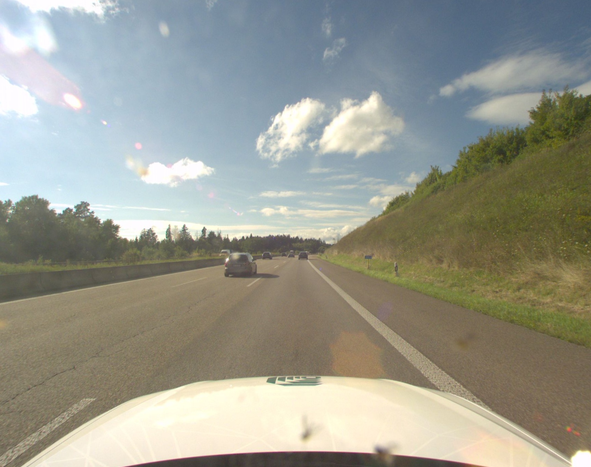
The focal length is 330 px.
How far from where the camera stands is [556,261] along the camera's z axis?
11.1 meters

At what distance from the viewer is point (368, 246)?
136ft

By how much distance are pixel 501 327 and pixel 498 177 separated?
2877 centimetres

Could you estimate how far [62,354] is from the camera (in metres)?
5.05

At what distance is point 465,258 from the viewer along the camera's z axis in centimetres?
1680

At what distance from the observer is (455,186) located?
40.3m

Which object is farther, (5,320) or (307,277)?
(307,277)

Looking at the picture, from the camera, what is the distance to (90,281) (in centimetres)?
1681

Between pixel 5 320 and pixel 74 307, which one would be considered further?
pixel 74 307

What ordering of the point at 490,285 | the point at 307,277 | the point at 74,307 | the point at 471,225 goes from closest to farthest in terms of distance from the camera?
1. the point at 74,307
2. the point at 490,285
3. the point at 307,277
4. the point at 471,225

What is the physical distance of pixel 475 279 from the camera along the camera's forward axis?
14.7m

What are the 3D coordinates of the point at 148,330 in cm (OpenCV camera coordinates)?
(-299, 195, 660)

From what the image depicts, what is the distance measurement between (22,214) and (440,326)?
91.9m

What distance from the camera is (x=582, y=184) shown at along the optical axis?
16.8 meters

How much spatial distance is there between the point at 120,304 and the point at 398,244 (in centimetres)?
2677

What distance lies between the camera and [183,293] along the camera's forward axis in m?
12.5

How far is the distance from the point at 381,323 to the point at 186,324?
4.20 metres

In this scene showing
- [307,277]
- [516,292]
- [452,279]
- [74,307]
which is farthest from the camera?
[307,277]

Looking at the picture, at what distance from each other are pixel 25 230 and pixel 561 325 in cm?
8682

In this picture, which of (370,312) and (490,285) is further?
(490,285)

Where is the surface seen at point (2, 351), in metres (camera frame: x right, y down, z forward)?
(-4.78, 1.91, 5.23)

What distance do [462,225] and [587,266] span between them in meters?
14.9

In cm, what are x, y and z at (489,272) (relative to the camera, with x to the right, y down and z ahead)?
(841, 169, 1450)
